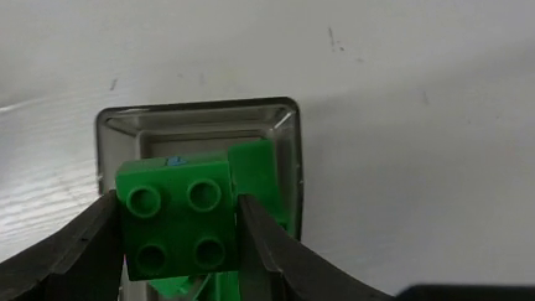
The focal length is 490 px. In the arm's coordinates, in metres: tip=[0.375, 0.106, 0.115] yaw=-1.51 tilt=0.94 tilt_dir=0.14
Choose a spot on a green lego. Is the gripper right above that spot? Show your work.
Green lego: pixel (178, 202)
Going straight down, the gripper lands at: (180, 205)
Offset right in the picture ≈ 0.002 m
Offset up in the picture ≈ 0.001 m
Picture right, in the arm's axes = (cos(yaw), sin(yaw)) = (cos(-1.51), sin(-1.51)) = (0.061, -0.998)
Picture up, in the arm's axes = (-sin(yaw), cos(yaw)) = (0.998, 0.061)
Move = offset right * picture right + offset up * picture up = 0.002 * (0.061, -0.998) + 0.001 * (0.998, 0.061) = (0.001, -0.002) m
Goal = tip + move = (0.375, 0.106) + (0.001, -0.002) = (0.376, 0.104) m
Distance to move = sqrt(0.001^2 + (-0.002)^2) = 0.002 m
Lined up (within 0.02 m)? 0.002 < 0.02, so yes
